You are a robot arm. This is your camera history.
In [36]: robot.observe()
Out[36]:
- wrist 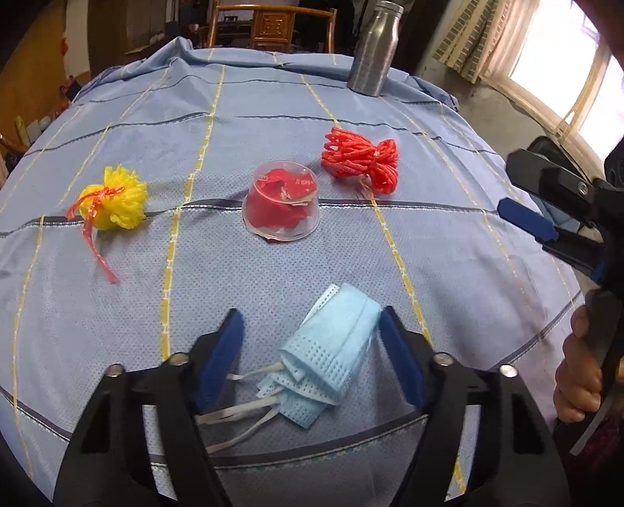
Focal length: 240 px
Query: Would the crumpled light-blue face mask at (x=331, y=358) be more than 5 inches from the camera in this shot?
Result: No.
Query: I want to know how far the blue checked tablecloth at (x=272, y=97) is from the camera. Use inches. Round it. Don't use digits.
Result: Twelve inches.
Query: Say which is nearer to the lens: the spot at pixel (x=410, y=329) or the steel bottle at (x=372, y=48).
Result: The spot at pixel (x=410, y=329).
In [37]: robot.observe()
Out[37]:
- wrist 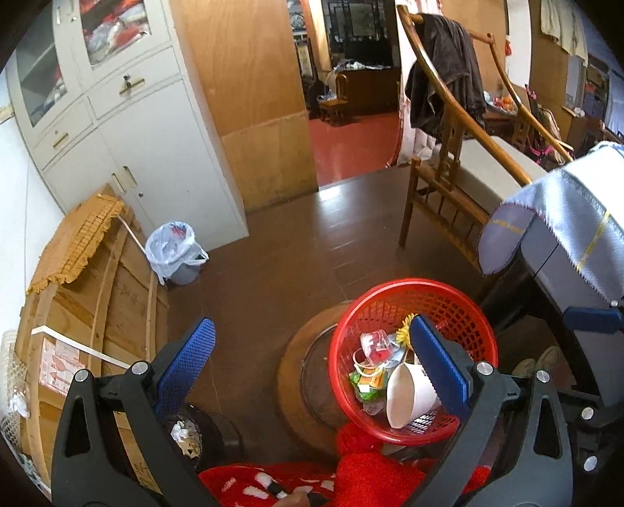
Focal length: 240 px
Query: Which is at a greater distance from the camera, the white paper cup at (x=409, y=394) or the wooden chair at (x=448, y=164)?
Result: The wooden chair.
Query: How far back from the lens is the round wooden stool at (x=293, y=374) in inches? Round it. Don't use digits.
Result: Sixteen inches.
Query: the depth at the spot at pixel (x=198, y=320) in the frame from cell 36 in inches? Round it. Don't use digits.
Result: Five inches.
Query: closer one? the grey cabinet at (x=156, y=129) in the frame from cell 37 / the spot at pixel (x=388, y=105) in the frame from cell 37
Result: The grey cabinet at (x=156, y=129) in the frame from cell 37.
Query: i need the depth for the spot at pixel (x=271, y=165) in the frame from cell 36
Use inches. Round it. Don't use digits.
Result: Six inches.
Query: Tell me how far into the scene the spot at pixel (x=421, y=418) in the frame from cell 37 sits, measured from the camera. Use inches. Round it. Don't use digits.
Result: Nine inches.
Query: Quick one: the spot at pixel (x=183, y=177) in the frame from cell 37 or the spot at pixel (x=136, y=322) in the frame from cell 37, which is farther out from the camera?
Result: The spot at pixel (x=183, y=177) in the frame from cell 37.
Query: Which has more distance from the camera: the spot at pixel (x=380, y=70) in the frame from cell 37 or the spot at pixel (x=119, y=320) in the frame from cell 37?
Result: The spot at pixel (x=380, y=70) in the frame from cell 37.
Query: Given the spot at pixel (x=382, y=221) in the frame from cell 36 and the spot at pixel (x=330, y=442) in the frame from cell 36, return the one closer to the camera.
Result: The spot at pixel (x=330, y=442) in the frame from cell 36.
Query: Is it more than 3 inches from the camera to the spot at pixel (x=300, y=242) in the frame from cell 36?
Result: Yes.
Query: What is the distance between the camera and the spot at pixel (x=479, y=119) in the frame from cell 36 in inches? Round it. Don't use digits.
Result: Thirty-seven inches.
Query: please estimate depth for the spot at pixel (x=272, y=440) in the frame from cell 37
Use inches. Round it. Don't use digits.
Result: Twenty-four inches.
